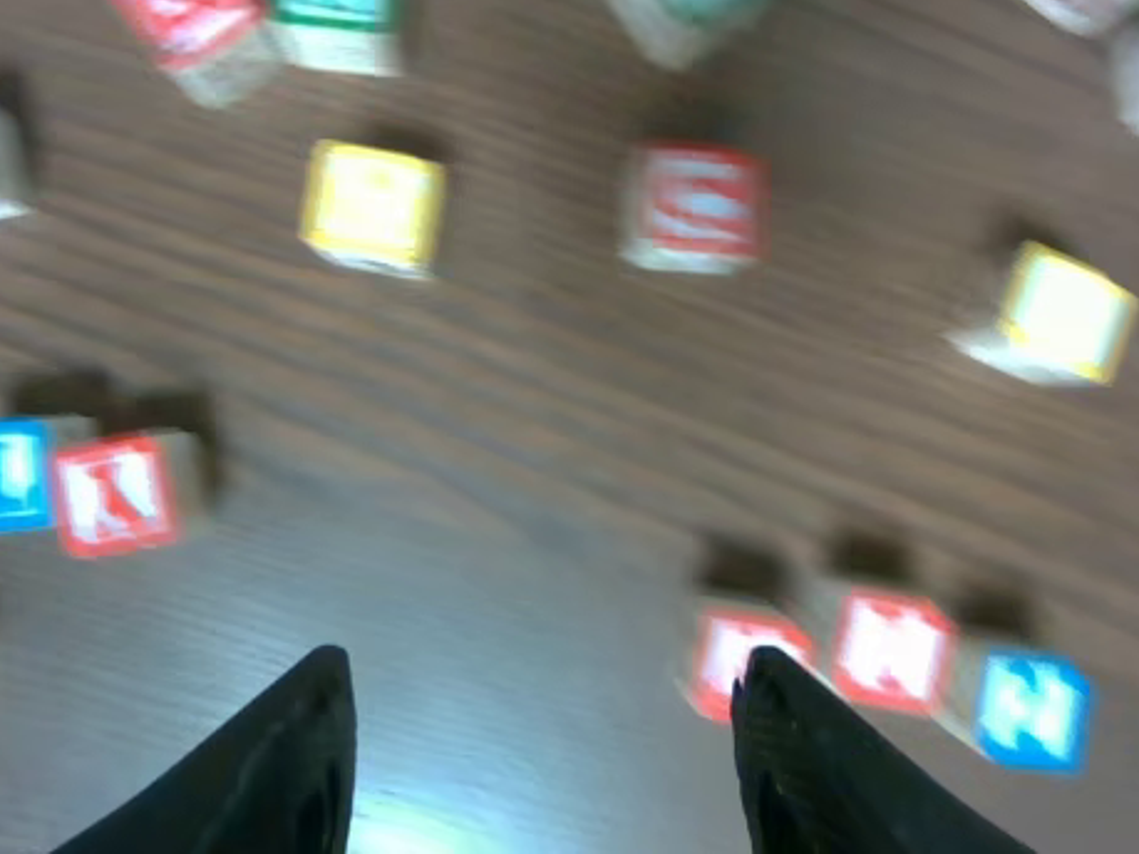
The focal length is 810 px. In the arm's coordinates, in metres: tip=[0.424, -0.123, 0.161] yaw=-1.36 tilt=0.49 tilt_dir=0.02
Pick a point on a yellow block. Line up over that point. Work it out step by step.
Yellow block: at (1070, 309)
Going straight down, the gripper lands at: (486, 522)
Error right in the picture: about 0.176 m
Error up in the picture: about 0.068 m
Picture right, in the arm's axes = (cos(yaw), sin(yaw)) = (cos(-1.36), sin(-1.36)) = (0.209, -0.978)
Picture up, in the arm's axes = (-sin(yaw), cos(yaw)) = (0.978, 0.209)
Move = error right * picture right + error up * picture up = 0.176 * (0.209, -0.978) + 0.068 * (0.978, 0.209) = (0.103, -0.158) m
Target = tip + move = (0.424, -0.123) + (0.103, -0.158) = (0.527, -0.281) m
Length of the move = sqrt(0.103^2 + (-0.158)^2) = 0.189 m
Already lined up (within 0.02 m)? 0.189 >= 0.02, so no
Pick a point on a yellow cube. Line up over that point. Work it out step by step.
Yellow cube: at (375, 192)
Going straight down, the gripper lands at: (486, 522)
Error right in the picture: about -0.032 m
Error up in the picture: about 0.098 m
Picture right, in the arm's axes = (cos(yaw), sin(yaw)) = (cos(-1.36), sin(-1.36)) = (0.209, -0.978)
Picture up, in the arm's axes = (-sin(yaw), cos(yaw)) = (0.978, 0.209)
Move = error right * picture right + error up * picture up = -0.032 * (0.209, -0.978) + 0.098 * (0.978, 0.209) = (0.089, 0.052) m
Target = tip + move = (0.424, -0.123) + (0.089, 0.052) = (0.513, -0.071) m
Length of the move = sqrt(0.089^2 + 0.052^2) = 0.103 m
Already lined up (within 0.02 m)? 0.103 >= 0.02, so no
